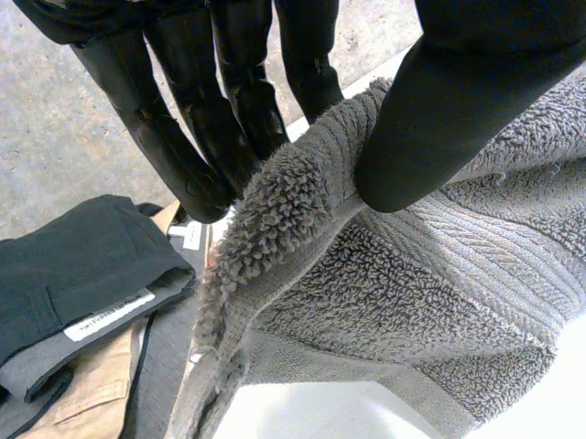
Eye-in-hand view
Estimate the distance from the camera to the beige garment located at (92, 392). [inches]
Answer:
roughly 10.5 inches
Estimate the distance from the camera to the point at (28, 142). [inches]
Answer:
roughly 21.7 inches
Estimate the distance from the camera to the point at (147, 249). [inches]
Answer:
roughly 14.2 inches
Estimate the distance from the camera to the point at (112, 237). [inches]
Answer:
roughly 14.9 inches
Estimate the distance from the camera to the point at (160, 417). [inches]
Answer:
roughly 10.4 inches
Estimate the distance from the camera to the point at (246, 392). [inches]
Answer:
roughly 10.1 inches
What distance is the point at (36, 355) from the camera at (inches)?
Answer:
roughly 10.2 inches
